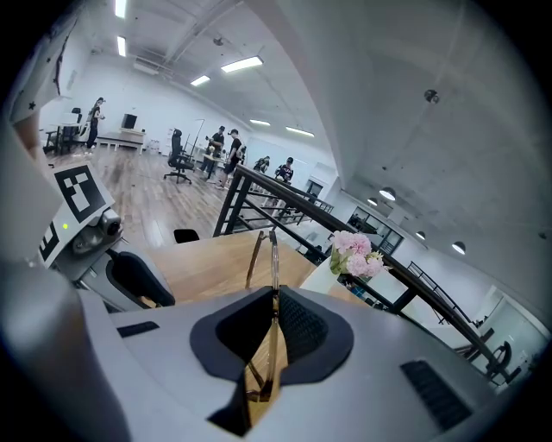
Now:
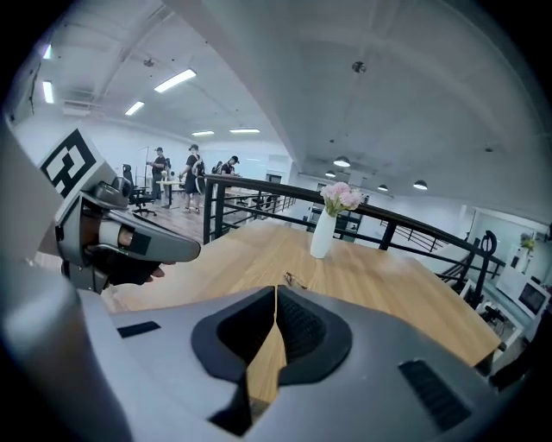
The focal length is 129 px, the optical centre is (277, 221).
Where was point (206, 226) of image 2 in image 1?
[222, 214]
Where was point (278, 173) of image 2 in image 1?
[320, 183]
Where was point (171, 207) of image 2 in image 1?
[208, 181]
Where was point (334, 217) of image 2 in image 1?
[336, 274]
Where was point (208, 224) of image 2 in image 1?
[225, 212]
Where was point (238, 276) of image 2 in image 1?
[191, 294]
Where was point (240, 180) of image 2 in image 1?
[266, 182]
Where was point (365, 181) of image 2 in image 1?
[405, 221]
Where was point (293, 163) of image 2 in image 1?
[338, 178]
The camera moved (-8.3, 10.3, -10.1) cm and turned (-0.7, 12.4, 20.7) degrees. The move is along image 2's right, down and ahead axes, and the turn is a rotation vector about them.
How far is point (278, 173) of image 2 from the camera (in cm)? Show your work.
Same point in image 1: (320, 183)
Lens distortion: small
Corrected for the turn = (320, 183) rotated by (0.7, -12.4, -20.7) degrees = (276, 175)
Parallax in x = 276 - 278 = -2 px, too small to triangulate
Depth by eye ≈ 509.5 cm
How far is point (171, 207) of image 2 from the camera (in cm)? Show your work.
Same point in image 1: (208, 181)
Lens distortion: too large to triangulate
Depth by eye ≈ 306.2 cm
